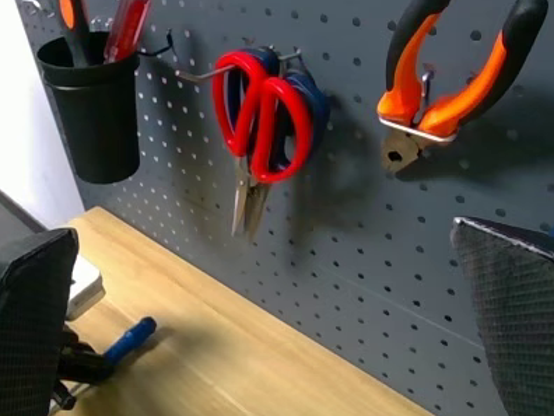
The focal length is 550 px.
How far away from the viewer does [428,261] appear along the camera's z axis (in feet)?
1.281

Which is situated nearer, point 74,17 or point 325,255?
point 74,17

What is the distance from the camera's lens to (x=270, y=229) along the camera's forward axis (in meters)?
0.511

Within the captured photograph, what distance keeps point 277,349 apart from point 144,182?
0.263 metres

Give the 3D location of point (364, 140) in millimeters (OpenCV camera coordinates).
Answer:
(56, -45, 368)

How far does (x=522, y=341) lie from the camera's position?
88 mm

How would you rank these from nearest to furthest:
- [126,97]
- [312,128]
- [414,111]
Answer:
[414,111] < [312,128] < [126,97]

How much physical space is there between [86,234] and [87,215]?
0.172 ft

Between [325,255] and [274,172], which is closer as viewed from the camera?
[274,172]

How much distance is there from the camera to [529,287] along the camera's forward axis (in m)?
0.086

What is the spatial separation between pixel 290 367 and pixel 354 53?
0.961ft

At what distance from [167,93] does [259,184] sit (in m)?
0.156

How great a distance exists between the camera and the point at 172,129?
531mm

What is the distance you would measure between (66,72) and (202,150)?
0.512 feet

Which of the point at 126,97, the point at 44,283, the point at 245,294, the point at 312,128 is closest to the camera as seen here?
the point at 44,283

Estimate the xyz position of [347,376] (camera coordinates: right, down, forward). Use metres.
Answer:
(0.060, 0.147, 0.487)

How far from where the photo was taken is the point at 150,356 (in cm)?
53.1

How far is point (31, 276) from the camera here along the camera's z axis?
77 mm

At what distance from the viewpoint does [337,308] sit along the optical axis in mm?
493

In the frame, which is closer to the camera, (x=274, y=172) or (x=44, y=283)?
(x=44, y=283)

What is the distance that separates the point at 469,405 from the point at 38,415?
0.437 meters

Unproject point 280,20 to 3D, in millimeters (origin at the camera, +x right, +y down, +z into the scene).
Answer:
(1, -126, 366)

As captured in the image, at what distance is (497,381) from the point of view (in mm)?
98
